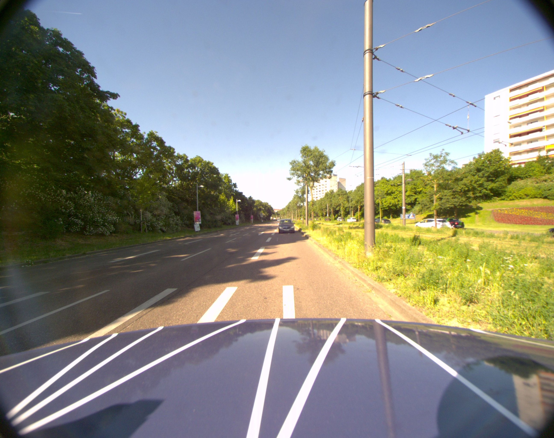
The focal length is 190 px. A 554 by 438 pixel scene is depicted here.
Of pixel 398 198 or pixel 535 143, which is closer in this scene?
pixel 398 198

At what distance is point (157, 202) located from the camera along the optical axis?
915 inches

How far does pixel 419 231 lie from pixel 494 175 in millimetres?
38655

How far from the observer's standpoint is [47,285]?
5.63 meters

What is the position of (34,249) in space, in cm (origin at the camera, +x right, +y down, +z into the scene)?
(-1297, 150, 1037)

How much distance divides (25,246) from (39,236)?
4.46ft

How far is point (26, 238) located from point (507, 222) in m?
49.8

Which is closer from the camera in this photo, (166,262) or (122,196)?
(166,262)

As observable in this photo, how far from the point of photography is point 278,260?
25.8ft

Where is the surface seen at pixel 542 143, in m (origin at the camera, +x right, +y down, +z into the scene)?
(73.70, -21.61, 54.17)

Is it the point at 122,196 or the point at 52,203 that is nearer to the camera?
the point at 52,203

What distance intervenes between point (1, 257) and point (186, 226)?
19.6 metres

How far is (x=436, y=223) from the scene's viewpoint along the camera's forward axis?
62.8 feet

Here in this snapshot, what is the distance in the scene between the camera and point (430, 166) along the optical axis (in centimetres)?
1950

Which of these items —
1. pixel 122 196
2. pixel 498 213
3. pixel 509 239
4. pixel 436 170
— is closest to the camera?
pixel 509 239

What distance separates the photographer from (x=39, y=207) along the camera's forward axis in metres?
12.0

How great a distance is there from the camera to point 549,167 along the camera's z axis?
35.8m

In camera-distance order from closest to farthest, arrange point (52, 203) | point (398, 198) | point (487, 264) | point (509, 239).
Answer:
point (487, 264) → point (509, 239) → point (52, 203) → point (398, 198)

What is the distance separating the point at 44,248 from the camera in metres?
10.8

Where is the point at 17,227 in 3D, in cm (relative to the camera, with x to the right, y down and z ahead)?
(-1530, 37, 1144)

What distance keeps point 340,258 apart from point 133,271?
7.35 m

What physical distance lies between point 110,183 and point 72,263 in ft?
40.5

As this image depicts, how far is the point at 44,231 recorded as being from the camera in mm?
11484
